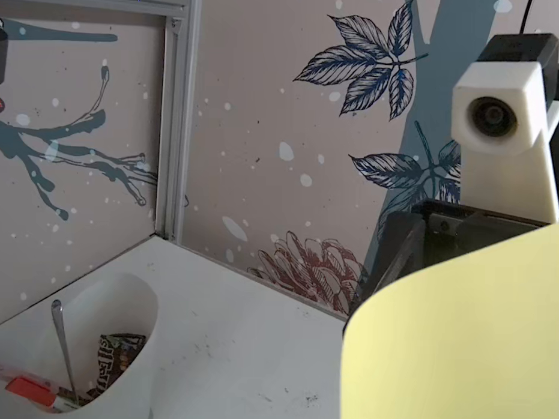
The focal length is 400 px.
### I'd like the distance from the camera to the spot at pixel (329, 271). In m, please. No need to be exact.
It's roughly 0.82 m from the lens.

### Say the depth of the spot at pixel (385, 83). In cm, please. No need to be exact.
About 66 cm.

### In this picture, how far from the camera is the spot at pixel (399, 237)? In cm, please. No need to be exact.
The camera is 20 cm from the spot at pixel (399, 237).

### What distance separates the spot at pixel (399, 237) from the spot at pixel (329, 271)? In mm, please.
Around 629 mm, point to point.

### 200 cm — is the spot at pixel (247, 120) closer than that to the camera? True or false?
true

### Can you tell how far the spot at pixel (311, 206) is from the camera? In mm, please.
790 mm, roughly.

